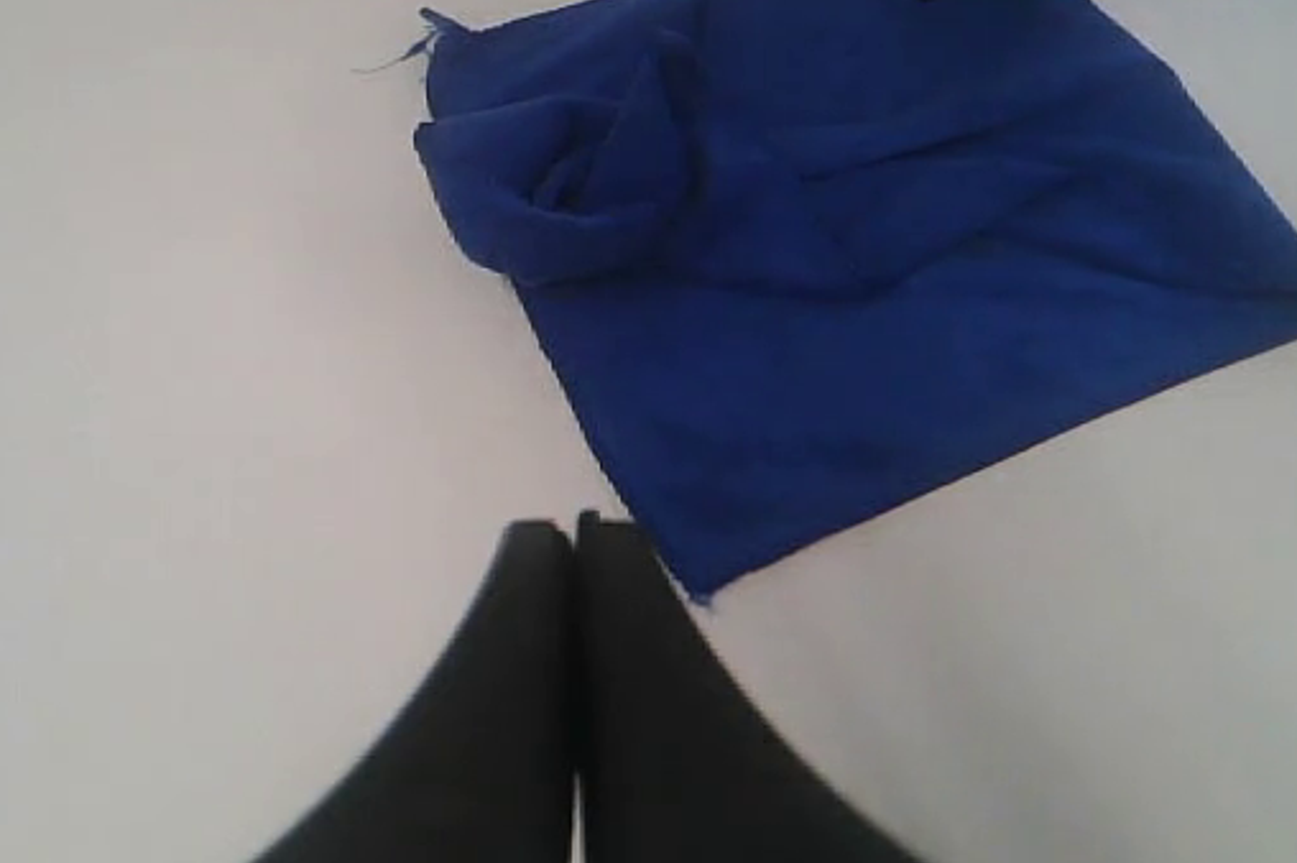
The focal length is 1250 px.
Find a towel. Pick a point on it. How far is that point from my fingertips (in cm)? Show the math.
Where the fingertips would meet: pixel (572, 612), depth ≈ 12.0 cm
Towel: pixel (892, 259), depth ≈ 49.0 cm
Ahead = object depth − fingertip depth = 49.0 − 12.0 = 37.0 cm
Right of the fingertips ≈ 13.0 cm
Down from the fingertips ≈ -3.9 cm
Straight-line distance = √(ahead² + right² + down²) = √(37.0² + 13.0² + (-3.9)²) = 39.4 cm
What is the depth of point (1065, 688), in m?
0.392
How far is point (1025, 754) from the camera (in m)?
0.380
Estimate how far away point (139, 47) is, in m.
0.604
